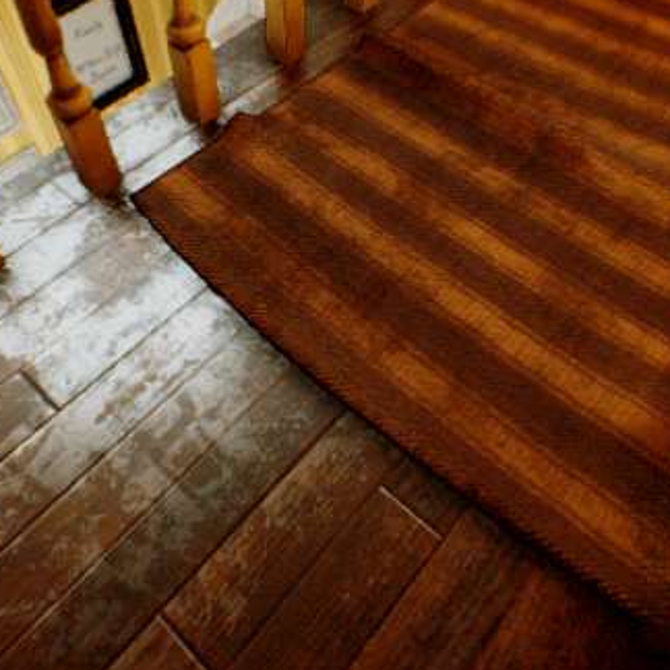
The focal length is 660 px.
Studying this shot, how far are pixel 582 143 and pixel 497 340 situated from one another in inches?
23.4

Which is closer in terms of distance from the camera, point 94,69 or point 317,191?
point 317,191

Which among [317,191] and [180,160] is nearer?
[317,191]

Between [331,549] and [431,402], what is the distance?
319 mm

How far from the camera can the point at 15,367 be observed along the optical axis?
1338mm

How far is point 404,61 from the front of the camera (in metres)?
1.76

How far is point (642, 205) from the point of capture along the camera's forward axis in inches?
59.9

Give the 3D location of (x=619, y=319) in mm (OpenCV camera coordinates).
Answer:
(570, -41, 1374)

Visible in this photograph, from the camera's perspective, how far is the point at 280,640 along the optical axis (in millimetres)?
1107

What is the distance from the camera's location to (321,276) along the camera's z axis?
1.42 metres

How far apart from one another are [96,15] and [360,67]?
7.57ft

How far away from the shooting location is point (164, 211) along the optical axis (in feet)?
4.98

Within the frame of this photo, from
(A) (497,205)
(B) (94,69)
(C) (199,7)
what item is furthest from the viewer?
(C) (199,7)

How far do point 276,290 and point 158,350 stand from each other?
0.90ft

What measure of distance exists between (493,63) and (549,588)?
134 centimetres

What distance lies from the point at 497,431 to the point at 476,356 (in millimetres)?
151

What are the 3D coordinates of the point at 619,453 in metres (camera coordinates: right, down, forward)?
(0.50, 0.20, 1.24)

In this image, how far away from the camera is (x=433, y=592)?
45.1 inches

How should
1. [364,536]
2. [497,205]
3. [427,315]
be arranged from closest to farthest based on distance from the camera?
[364,536]
[427,315]
[497,205]

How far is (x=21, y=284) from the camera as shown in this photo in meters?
1.44

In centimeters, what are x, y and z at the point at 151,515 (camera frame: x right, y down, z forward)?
(-32, 31, 120)

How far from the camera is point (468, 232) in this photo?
4.87ft

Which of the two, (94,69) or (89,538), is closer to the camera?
(89,538)
